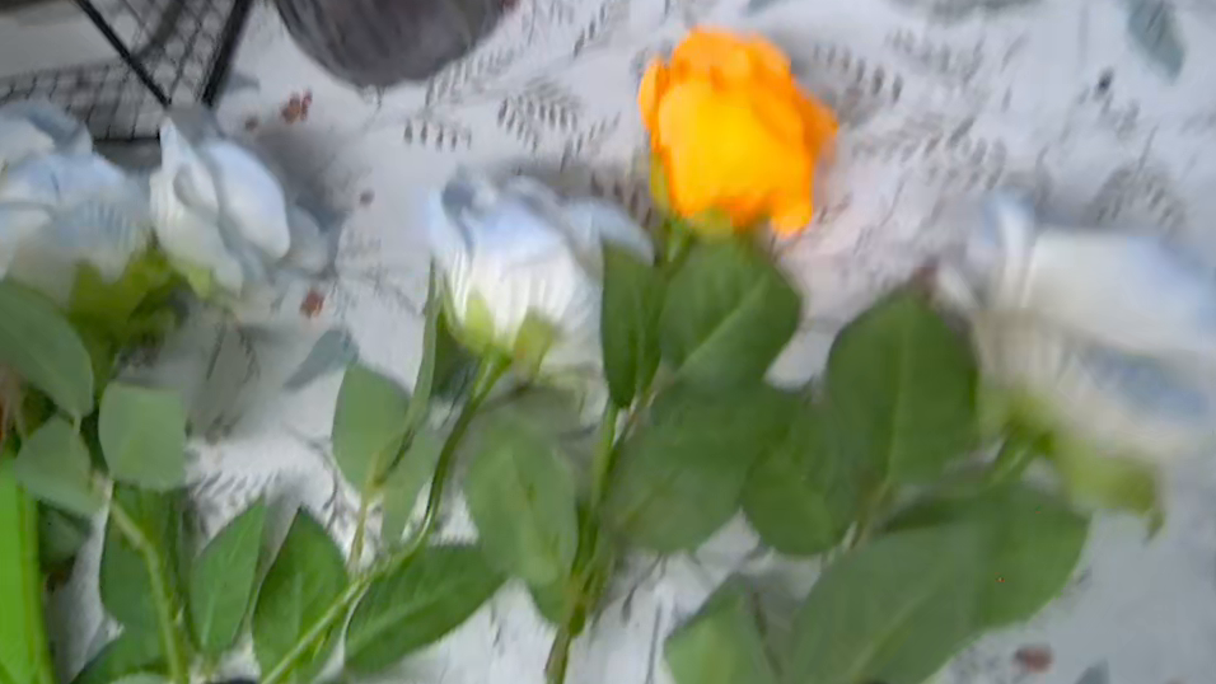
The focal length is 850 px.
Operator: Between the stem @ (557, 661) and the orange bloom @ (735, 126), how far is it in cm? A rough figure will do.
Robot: 15 centimetres.
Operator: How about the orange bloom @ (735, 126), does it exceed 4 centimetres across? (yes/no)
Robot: Yes.
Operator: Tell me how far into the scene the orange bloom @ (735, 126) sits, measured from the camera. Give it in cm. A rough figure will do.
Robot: 25 centimetres.
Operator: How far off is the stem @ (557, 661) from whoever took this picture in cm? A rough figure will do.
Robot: 23 centimetres.
